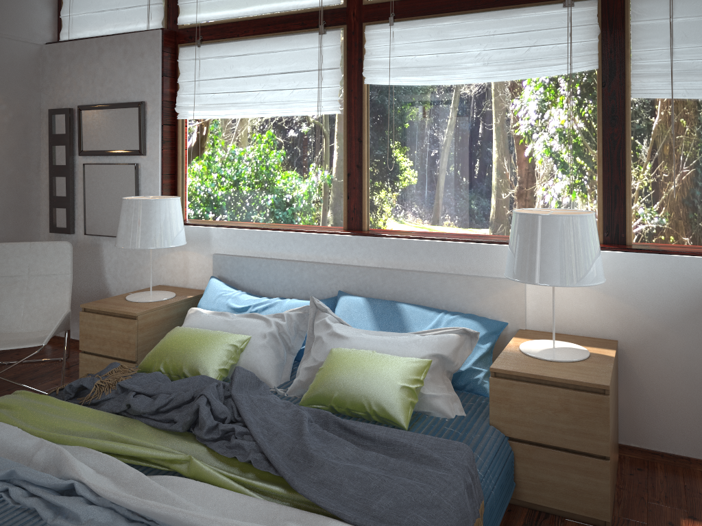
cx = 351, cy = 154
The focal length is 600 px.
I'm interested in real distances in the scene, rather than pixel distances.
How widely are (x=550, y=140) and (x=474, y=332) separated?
1.02 m

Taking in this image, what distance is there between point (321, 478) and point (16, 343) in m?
2.44

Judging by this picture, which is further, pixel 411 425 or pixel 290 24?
pixel 290 24

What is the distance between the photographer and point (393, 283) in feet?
10.3

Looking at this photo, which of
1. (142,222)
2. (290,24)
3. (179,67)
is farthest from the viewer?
(179,67)

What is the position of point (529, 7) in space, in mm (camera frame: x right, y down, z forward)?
(894, -735, 2993)

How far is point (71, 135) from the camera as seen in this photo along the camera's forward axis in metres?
4.26

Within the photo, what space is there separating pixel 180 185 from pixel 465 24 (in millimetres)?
2144

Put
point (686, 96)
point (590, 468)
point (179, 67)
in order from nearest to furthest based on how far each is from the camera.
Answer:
point (590, 468) → point (686, 96) → point (179, 67)

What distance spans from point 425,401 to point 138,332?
1620 millimetres

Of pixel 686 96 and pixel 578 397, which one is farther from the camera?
pixel 686 96

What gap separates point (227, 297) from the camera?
10.9 feet

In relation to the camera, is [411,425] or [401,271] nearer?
[411,425]

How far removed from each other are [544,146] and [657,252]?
27.4 inches

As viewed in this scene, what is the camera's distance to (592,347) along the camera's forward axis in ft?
8.40

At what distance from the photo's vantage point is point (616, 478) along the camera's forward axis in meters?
2.47

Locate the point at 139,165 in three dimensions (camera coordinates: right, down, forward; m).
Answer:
(-1.42, 0.07, 4.01)

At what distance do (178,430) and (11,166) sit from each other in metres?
2.99

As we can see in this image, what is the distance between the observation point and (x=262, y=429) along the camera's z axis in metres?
1.95

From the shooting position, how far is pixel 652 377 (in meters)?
2.62

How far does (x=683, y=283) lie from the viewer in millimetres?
2573

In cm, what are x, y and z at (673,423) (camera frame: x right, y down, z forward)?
(139, 116, 258)

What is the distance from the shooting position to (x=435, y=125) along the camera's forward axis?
323 centimetres
